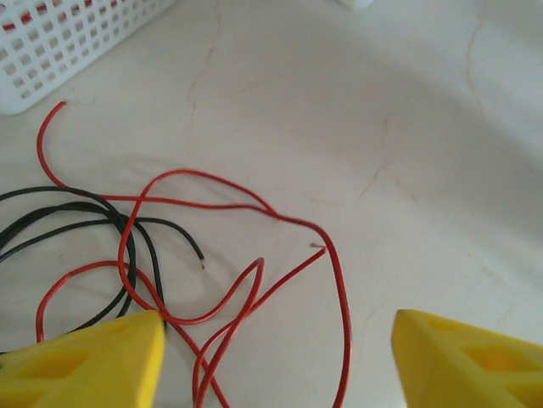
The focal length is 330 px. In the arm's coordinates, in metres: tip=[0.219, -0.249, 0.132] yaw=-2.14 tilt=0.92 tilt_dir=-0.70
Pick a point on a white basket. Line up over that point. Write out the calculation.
White basket: at (52, 38)
Going straight down, the gripper lands at: (243, 349)
Offset right in the image ≈ -0.130 m
Offset up in the image ≈ 0.174 m
Image right, in the arm's axes = (cos(yaw), sin(yaw)) = (cos(-2.14), sin(-2.14)) = (-0.539, -0.842)
Image up, in the arm's axes = (-sin(yaw), cos(yaw)) = (0.842, -0.539)
Move = offset right * image right + offset up * image up = -0.130 * (-0.539, -0.842) + 0.174 * (0.842, -0.539) = (0.217, 0.016) m
New position = tip + move = (0.219, -0.249) + (0.217, 0.016) = (0.436, -0.233) m
Length of the move = sqrt(0.217^2 + 0.016^2) = 0.218 m
Already lined up (within 0.02 m)? 0.218 >= 0.02, so no
